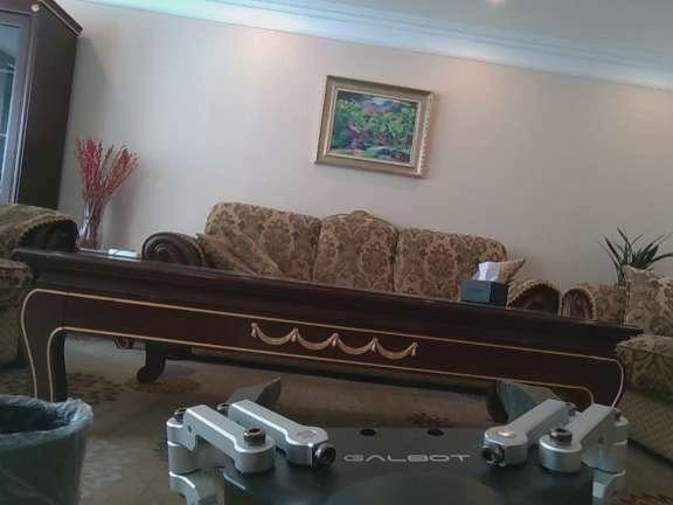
The camera is separated from the trash bin seen at (x=42, y=433) by 0.6 m.
Width-wise, the gilt-framed landscape painting seen at (x=375, y=123) comes in at 0.8 m.
Measured in 3D, the distance from the trash bin seen at (x=42, y=433) to the gilt-framed landscape painting seen at (x=375, y=123) is 3.2 m.
